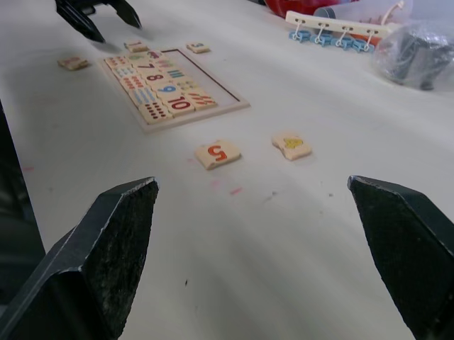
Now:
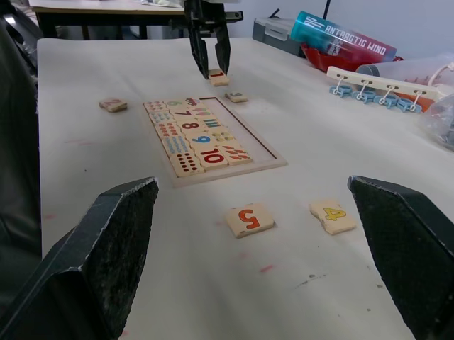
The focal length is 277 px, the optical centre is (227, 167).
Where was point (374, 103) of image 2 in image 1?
[331, 46]
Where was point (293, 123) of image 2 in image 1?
[254, 69]
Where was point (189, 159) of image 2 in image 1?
[157, 107]
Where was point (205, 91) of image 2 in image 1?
[166, 43]
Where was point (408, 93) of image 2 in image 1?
[362, 33]
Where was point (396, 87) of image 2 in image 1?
[350, 28]
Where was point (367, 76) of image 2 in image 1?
[323, 18]
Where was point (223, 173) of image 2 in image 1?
[191, 117]
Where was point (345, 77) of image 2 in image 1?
[303, 21]
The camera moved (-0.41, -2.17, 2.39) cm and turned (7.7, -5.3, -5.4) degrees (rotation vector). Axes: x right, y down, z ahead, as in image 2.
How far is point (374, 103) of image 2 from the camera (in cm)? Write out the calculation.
In image 1: (331, 46)
Lens distortion: small
Without the rotation = (331, 46) rotated by (-7.7, 5.3, 5.4) degrees = (365, 95)
Parallax in x = 365 - 374 = -9 px, too small to triangulate
Depth by eye ≈ 47.5 cm
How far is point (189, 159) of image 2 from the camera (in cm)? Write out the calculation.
In image 1: (157, 107)
Lens distortion: small
Without the rotation = (157, 107) rotated by (-7.7, 5.3, 5.4) degrees = (189, 141)
Parallax in y = 141 - 159 = -18 px
Pixels from centre = 141 - 167 = -26 px
Depth = (focal length × move down - pixels from centre × move ahead) / parallax = (277 × (-2.17) - (-26) × 2.39) / (-18) = (-601.09 - (-62.14)) / (-18) = -538.95 / (-18) = 29.9 cm
